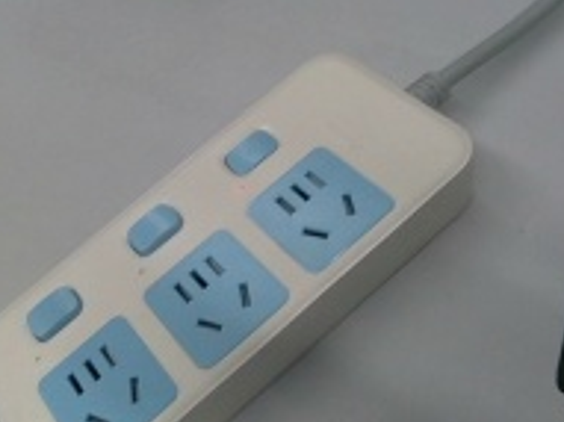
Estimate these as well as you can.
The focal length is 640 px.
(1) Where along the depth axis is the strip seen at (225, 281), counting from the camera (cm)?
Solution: 19.4 centimeters
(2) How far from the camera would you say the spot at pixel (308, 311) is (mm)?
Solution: 189 millimeters
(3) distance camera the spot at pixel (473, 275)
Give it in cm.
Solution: 21.4 centimeters
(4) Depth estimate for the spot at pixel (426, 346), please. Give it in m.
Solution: 0.205 meters
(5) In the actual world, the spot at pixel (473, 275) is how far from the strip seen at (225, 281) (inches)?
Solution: 3.1 inches
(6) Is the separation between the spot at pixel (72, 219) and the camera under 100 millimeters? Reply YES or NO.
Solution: NO
